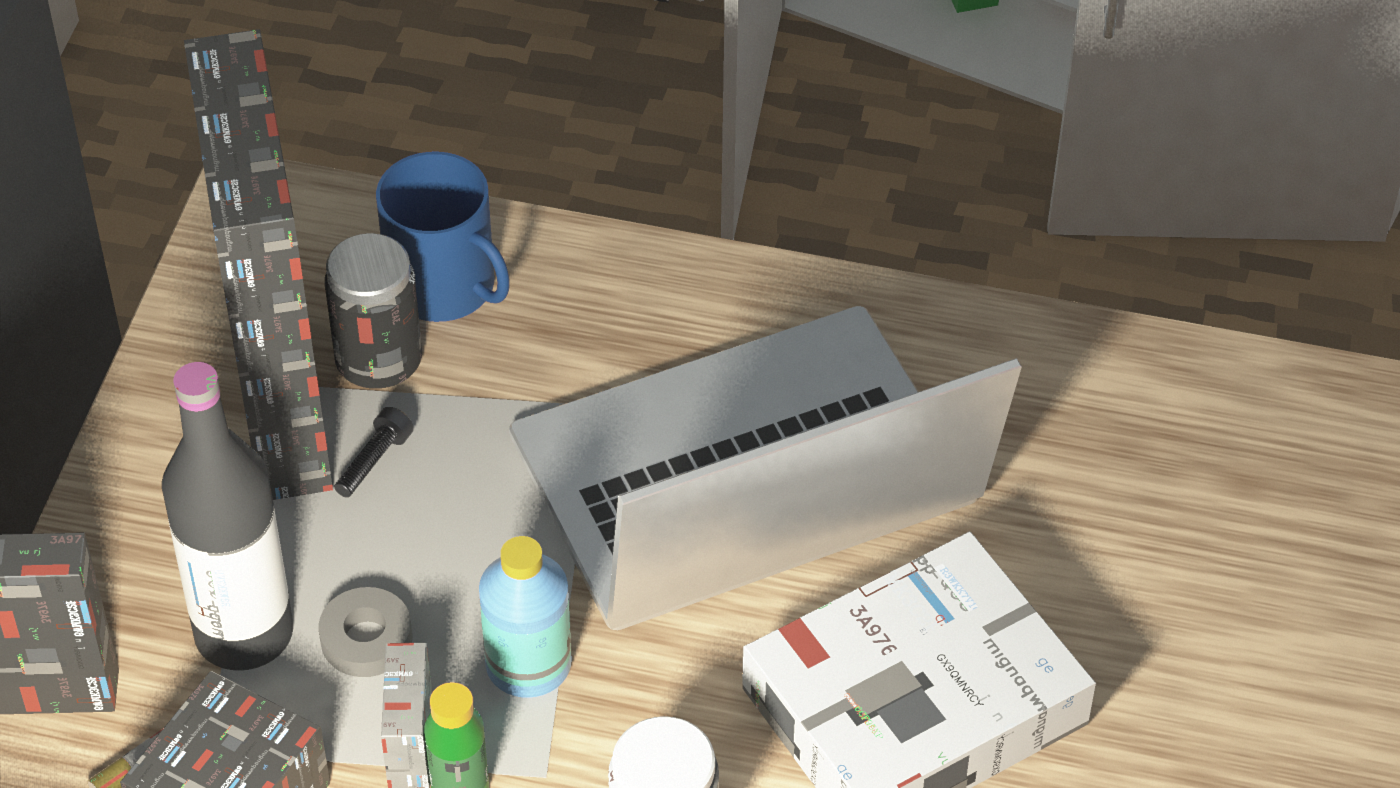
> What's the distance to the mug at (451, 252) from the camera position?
roughly 248 cm
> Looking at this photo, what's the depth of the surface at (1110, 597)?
roughly 237 cm
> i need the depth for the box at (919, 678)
roughly 226 cm
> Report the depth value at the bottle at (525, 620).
roughly 223 cm
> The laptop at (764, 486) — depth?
roughly 224 cm
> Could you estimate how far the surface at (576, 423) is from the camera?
roughly 246 cm
